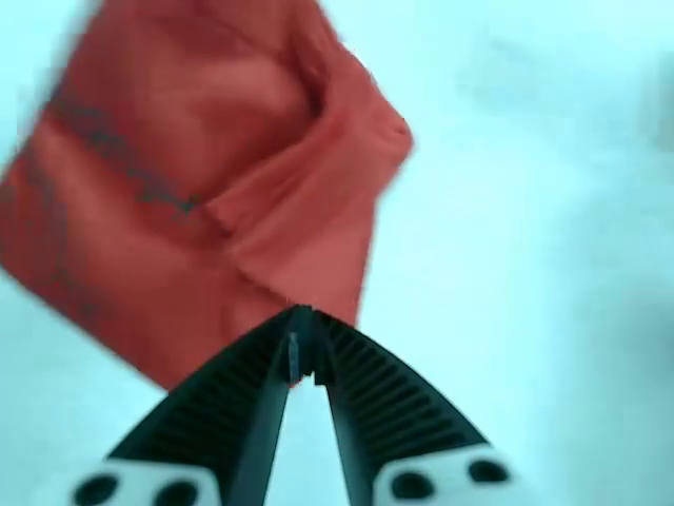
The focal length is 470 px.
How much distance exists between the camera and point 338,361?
0.356 ft

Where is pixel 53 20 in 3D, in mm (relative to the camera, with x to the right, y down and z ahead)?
(-110, -90, 184)

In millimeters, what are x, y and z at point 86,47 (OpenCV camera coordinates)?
(-94, -77, 179)

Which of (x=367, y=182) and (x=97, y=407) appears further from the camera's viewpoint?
(x=97, y=407)

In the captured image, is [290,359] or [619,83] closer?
[290,359]

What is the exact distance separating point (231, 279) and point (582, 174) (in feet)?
0.493

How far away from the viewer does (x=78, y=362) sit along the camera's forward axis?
23.0 cm

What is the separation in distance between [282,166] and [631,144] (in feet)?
0.444

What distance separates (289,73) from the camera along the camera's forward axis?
7.01 inches

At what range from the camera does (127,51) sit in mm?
175

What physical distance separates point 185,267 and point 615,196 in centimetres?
17.9

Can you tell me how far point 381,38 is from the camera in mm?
179

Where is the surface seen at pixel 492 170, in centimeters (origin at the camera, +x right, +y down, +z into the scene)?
(6.2, -3.3, 19.1)

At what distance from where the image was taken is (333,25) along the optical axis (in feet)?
0.588

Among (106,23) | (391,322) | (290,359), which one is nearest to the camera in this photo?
(290,359)

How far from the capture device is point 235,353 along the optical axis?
0.110 meters

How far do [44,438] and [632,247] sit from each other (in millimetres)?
292

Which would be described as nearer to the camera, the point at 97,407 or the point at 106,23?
the point at 106,23

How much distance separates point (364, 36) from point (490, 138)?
0.204 ft

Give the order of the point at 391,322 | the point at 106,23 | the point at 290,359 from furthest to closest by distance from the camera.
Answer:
1. the point at 391,322
2. the point at 106,23
3. the point at 290,359

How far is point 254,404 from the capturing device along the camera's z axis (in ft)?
0.309

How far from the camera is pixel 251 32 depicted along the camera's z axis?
6.78 inches

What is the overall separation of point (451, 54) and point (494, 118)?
2.9cm
